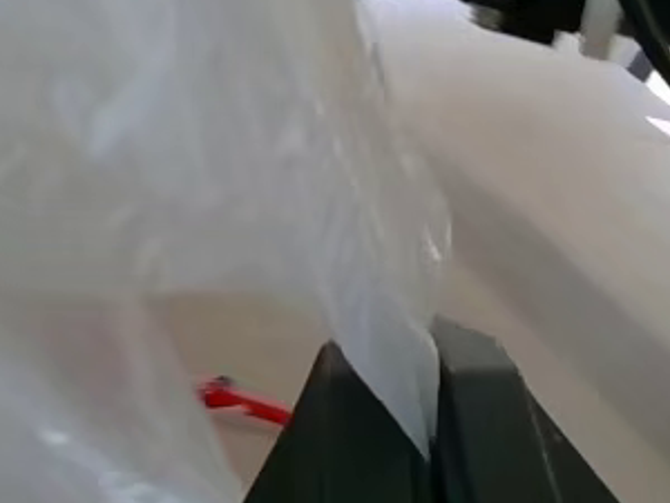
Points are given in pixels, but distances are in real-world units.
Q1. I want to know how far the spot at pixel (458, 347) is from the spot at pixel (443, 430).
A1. 0.9 cm.

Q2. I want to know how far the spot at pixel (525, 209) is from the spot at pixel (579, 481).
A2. 30.3 cm.

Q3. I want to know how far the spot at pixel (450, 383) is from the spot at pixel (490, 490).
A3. 1.1 cm.

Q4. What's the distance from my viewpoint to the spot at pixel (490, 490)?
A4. 6.5 cm.

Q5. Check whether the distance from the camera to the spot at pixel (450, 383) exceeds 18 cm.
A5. No.

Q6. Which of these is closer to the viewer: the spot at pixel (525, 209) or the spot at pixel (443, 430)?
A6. The spot at pixel (443, 430).

